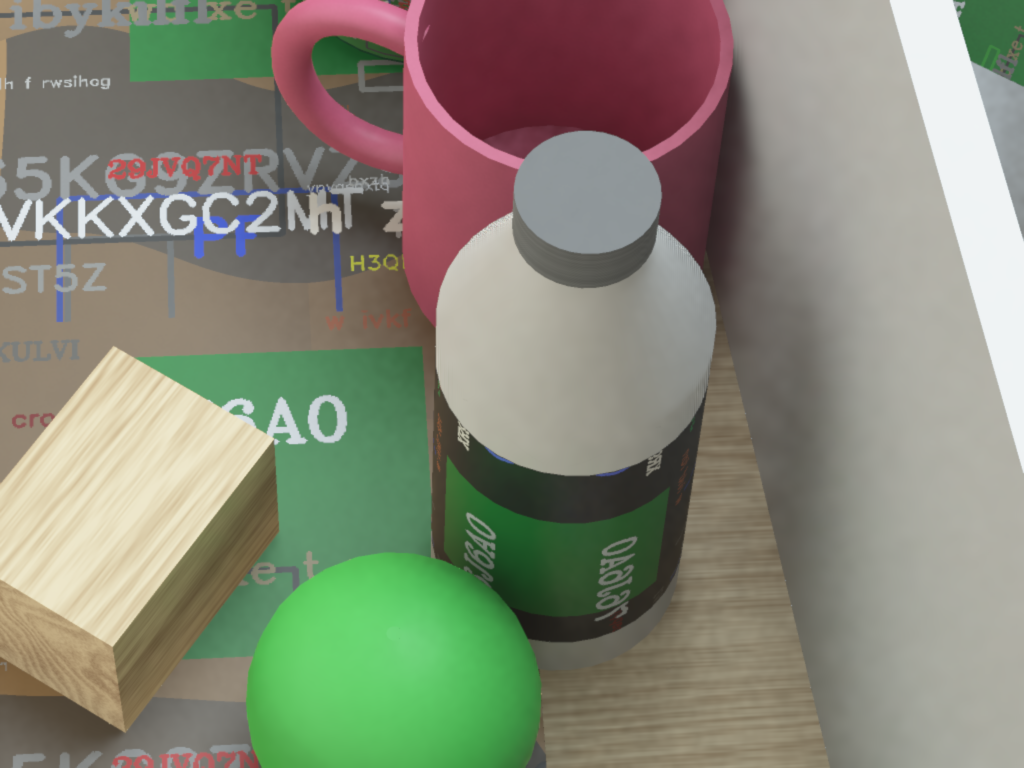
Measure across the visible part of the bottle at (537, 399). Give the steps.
Physical size ≈ 5.9 cm
Endpoints: (434, 396), (704, 405)
Size in pixels = √((704 - 434)² + (405 - 396)²) = 270 px
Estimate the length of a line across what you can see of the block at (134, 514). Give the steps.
Physical size ≈ 7.9 cm
Endpoints: (18, 667), (217, 406)
Size in pixels = √((217 - 18)² + (667 - 406)²) = 328 px
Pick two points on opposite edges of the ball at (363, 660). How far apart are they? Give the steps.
Physical size ≈ 6.3 cm
Endpoints: (252, 660), (535, 660)
Size in pixels = 535 - 252 = 283 px
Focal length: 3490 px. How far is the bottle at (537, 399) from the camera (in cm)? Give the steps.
Distance from the camera = focal length · physical size / size in pixels = 3490 · 5.9 / 270 = 76.3 cm
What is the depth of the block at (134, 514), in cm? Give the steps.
Distance from the camera = focal length · physical size / size in pixels = 3490 · 7.9 / 328 = 84.1 cm
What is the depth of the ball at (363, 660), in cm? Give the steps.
Distance from the camera = focal length · physical size / size in pixels = 3490 · 6.3 / 283 = 77.7 cm
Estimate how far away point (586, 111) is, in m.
0.898
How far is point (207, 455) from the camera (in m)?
0.806
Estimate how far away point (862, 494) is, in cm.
74.3
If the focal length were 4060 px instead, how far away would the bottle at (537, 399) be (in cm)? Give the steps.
Distance from the camera = focal length · physical size / size in pixels = 4060 · 5.9 / 270 = 88.7 cm
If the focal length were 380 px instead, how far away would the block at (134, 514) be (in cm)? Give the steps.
Distance from the camera = focal length · physical size / size in pixels = 380 · 7.9 / 328 = 9.2 cm
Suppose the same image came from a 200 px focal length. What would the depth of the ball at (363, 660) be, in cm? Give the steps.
Distance from the camera = focal length · physical size / size in pixels = 200 · 6.3 / 283 = 4.5 cm
